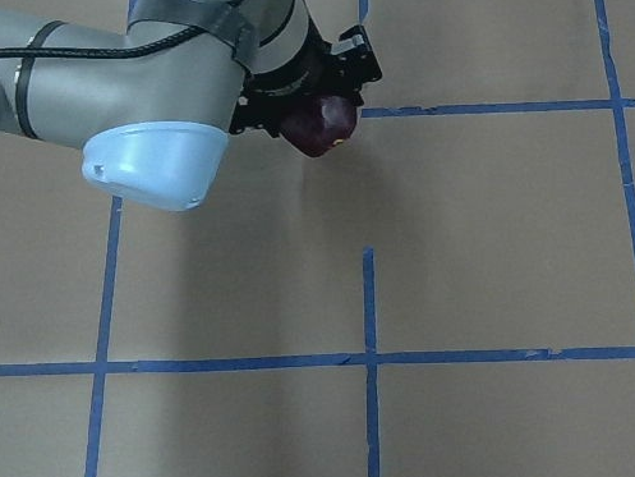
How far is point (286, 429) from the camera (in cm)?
76.7
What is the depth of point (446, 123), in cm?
87.1
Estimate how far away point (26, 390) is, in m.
0.793
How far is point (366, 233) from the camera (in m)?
0.833
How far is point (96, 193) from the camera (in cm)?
86.7
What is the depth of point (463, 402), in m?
0.765
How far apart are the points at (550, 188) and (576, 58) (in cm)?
14.6
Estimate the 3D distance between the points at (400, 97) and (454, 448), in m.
0.332
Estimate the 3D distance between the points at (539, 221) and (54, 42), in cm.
48.6
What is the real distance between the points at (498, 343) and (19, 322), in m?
0.435
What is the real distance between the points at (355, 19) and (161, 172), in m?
0.467
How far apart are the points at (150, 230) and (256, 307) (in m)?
0.127
